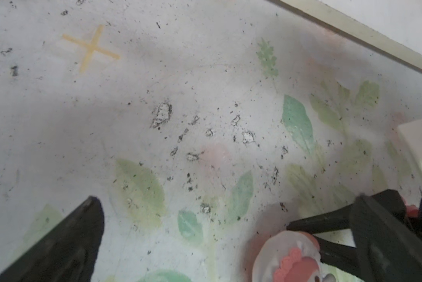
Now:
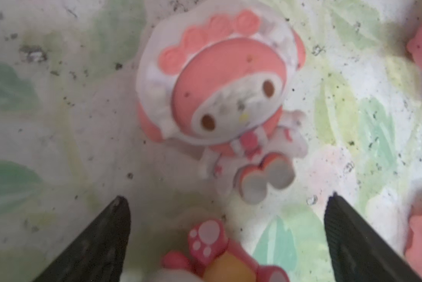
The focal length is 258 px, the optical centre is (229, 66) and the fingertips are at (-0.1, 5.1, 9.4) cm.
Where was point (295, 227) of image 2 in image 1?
out of view
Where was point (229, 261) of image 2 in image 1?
out of view
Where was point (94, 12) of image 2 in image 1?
[232, 186]
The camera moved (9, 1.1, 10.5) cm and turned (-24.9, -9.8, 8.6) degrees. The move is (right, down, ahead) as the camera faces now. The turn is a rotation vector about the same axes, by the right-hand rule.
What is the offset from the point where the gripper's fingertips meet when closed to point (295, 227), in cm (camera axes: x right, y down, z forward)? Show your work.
Same point in image 1: out of view, so can't triangulate
Depth ≈ 12.7 cm
Right of the camera ≈ 3.2 cm
Down from the camera ≈ 7.4 cm
From the fingertips = (right, down, depth) - fingertips = (3.2, 7.4, 12.7) - (-0.1, 5.1, 9.4) = (3.3, 2.3, 3.3) cm
Between the fingers? no
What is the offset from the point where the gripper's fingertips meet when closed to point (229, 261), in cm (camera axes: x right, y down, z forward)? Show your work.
Same point in image 1: out of view, so can't triangulate
Depth ≈ 9.7 cm
Right of the camera ≈ 0.0 cm
Down from the camera ≈ 6.9 cm
From the fingertips = (right, down, depth) - fingertips = (0.0, 6.9, 9.7) - (-0.1, 5.1, 9.4) = (0.1, 1.8, 0.3) cm
Between the fingers? maybe
